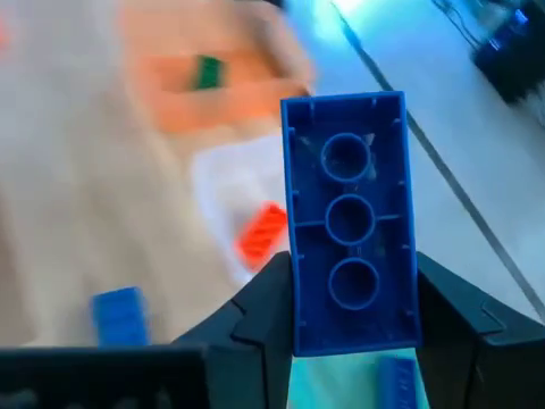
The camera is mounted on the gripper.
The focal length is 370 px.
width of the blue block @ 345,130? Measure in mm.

About 31 mm.

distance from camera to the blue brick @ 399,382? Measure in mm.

About 341 mm.

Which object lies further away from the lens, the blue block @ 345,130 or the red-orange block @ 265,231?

The red-orange block.

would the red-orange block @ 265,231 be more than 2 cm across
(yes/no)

Yes.

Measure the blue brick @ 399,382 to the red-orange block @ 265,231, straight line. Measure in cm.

About 18.9 cm.

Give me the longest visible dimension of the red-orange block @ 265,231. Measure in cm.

About 6.5 cm.

